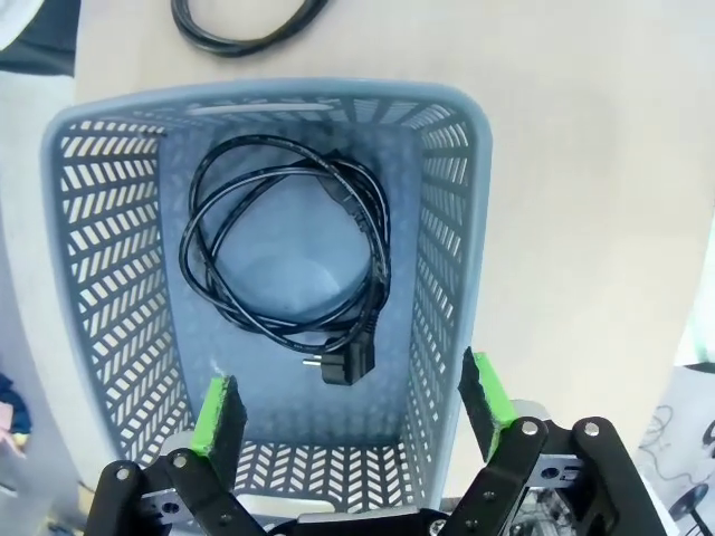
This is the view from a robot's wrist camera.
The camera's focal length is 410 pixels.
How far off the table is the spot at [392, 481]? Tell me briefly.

The spot at [392, 481] is 3.7cm above the table.

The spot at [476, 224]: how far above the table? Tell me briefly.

Relative to the table, the height of the spot at [476, 224] is 12.7cm.

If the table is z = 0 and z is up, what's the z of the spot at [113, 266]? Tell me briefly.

Measured up from the table, the spot at [113, 266] is at 7.0cm.

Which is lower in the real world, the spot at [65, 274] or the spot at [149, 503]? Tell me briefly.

Of the spot at [65, 274] and the spot at [149, 503], the spot at [65, 274] is lower.

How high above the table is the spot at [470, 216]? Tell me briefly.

Relative to the table, the height of the spot at [470, 216] is 12.6cm.

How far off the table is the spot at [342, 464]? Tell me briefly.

Relative to the table, the height of the spot at [342, 464] is 2.0cm.

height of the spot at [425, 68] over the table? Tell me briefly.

Measured up from the table, the spot at [425, 68] is at 0.0cm.

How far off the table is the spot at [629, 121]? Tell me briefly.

Relative to the table, the height of the spot at [629, 121] is 0.0cm.

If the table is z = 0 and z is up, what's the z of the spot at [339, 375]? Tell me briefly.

Relative to the table, the height of the spot at [339, 375] is 2.1cm.

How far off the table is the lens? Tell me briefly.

The camera is 29.4cm above the table.

